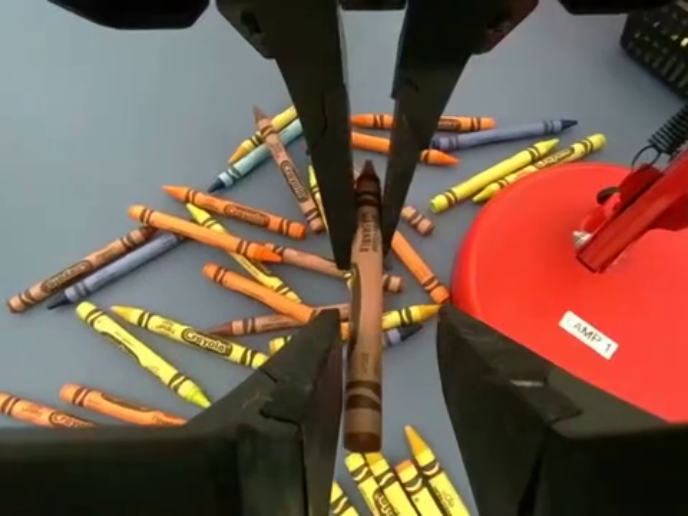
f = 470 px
If the camera pans steadily, which direction, left or right, keeps the orange-brown crayon located at column 158, row 220 in view the longest?
Left.
Does the yellow crayon located at column 179, row 384 come after or before the image centre in a left-to-right scan?
Before.
Suppose a camera move to centre the orange-brown crayon located at column 158, row 220 is too small. Which side of centre will the orange-brown crayon located at column 158, row 220 still be on, left or right?
Left.
Sweeping a ruler's edge bottom-to-top across the picture, which object does it meet first, the brown crayon located at column 129, row 242 or the yellow crayon located at column 179, row 384?
The yellow crayon.
